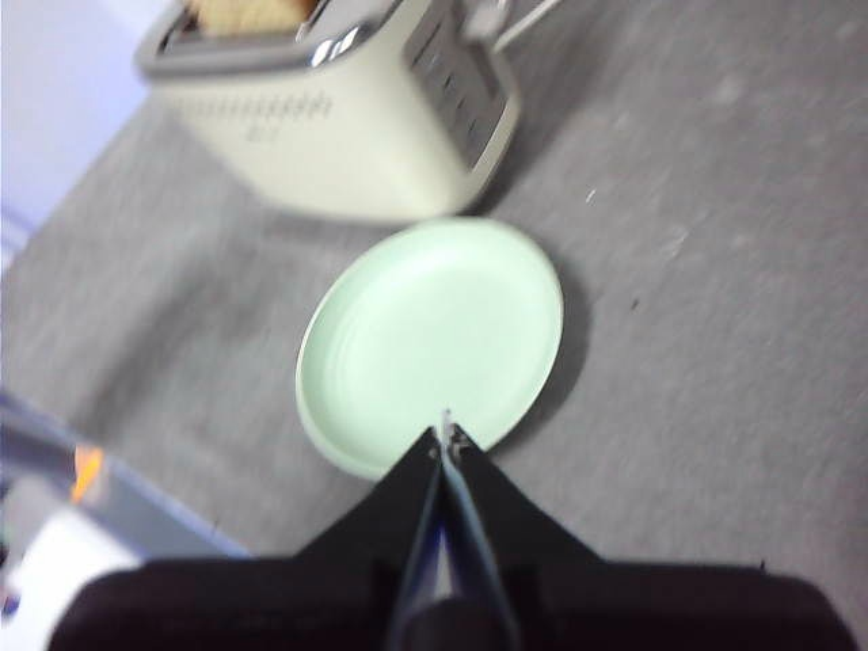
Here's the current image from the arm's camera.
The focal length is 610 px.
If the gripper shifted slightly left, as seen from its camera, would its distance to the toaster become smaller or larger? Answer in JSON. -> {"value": "smaller"}
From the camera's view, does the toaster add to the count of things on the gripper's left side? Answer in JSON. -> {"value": "yes"}
